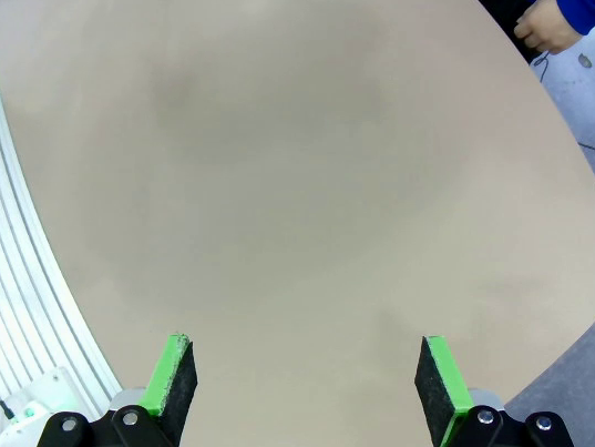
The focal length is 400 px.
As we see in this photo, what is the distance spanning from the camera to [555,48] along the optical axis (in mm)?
501

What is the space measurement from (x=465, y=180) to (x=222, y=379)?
12.82 inches

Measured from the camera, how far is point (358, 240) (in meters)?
0.391

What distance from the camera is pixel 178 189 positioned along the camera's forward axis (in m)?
0.393

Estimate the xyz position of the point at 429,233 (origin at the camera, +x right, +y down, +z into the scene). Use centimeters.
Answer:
(13.4, 0.9, 39.4)

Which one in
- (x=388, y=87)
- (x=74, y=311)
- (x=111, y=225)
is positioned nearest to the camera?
(x=111, y=225)

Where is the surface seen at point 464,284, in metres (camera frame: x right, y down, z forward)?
(0.174, 0.062, 0.388)

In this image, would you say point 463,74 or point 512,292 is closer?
point 512,292

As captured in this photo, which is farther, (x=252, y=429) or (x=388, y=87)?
(x=388, y=87)

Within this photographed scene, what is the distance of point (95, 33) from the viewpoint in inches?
16.42

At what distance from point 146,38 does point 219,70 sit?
10.6cm

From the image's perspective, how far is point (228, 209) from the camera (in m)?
0.392

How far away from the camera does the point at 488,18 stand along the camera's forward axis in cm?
43.3

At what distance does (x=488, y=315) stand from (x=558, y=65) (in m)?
1.613

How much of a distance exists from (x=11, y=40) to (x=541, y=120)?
705mm

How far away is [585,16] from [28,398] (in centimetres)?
101.2

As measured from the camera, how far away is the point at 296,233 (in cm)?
39.1

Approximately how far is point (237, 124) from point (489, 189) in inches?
10.91

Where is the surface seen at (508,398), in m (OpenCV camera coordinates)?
(0.235, 0.191, 0.373)

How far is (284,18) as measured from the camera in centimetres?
42.2

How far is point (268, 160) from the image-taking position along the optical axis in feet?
1.311

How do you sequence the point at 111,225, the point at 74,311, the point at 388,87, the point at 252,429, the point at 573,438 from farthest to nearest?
the point at 573,438 → the point at 74,311 → the point at 388,87 → the point at 111,225 → the point at 252,429

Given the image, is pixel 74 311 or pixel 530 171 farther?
pixel 74 311
